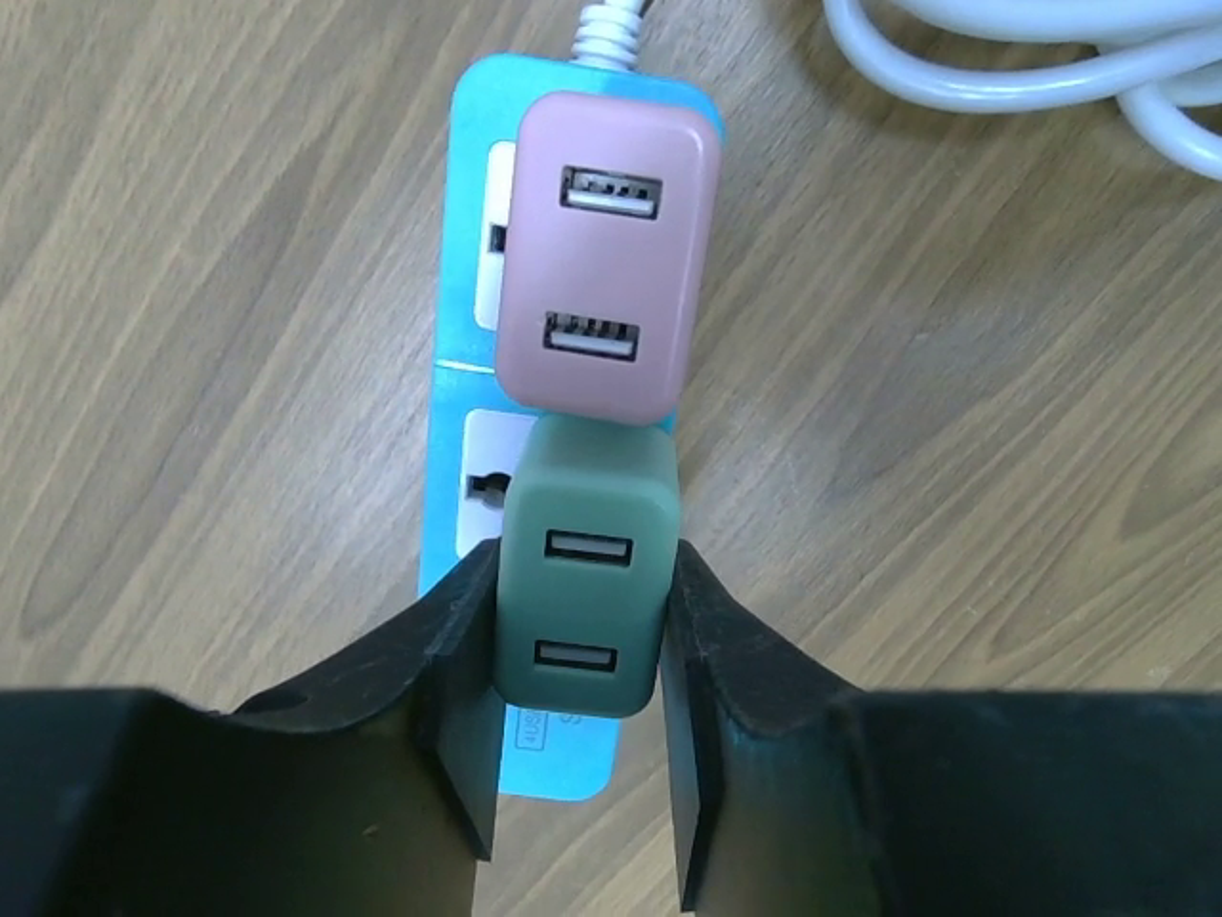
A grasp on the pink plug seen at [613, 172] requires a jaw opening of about 0.025 m.
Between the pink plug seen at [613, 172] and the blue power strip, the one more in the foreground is the pink plug.
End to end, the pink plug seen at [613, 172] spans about 0.039 m.
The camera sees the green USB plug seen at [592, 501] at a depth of 0.105 m.
